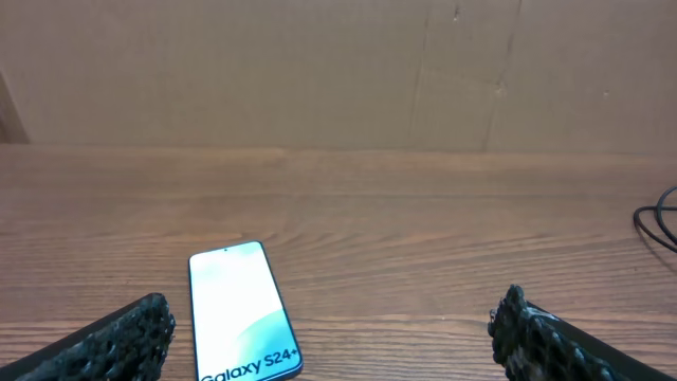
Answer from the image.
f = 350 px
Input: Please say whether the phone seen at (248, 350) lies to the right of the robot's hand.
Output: no
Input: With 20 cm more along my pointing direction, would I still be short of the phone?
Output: no
